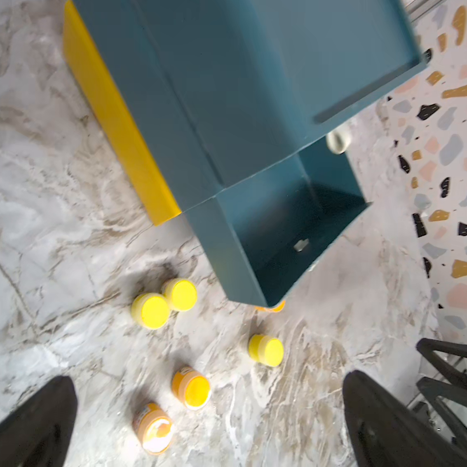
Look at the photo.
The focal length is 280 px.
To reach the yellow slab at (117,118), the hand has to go left.
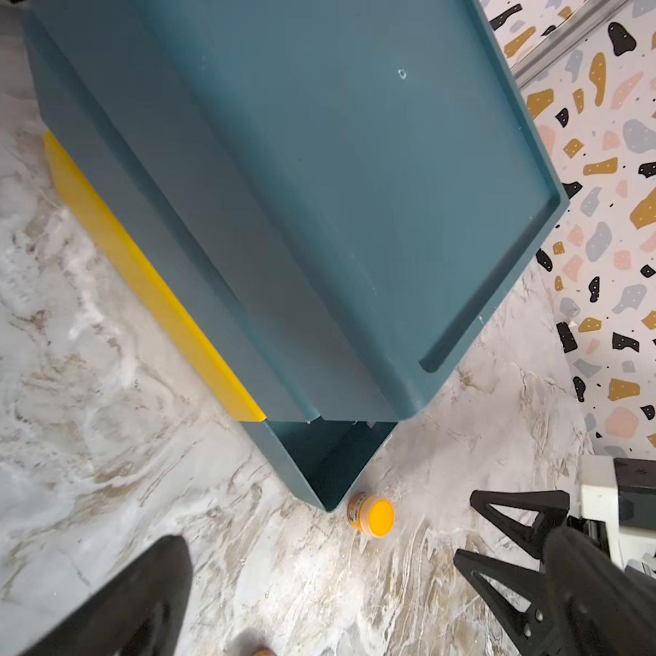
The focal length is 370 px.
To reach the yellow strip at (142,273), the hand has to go left.
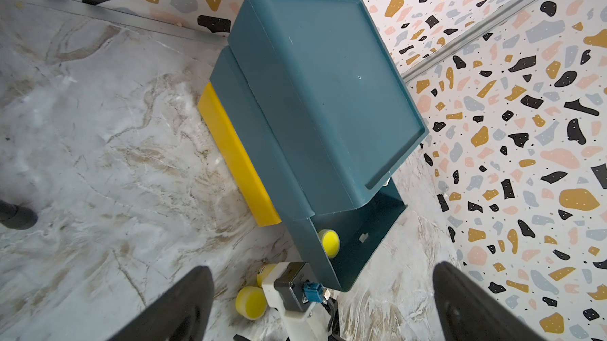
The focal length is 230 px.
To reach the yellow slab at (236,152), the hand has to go left.
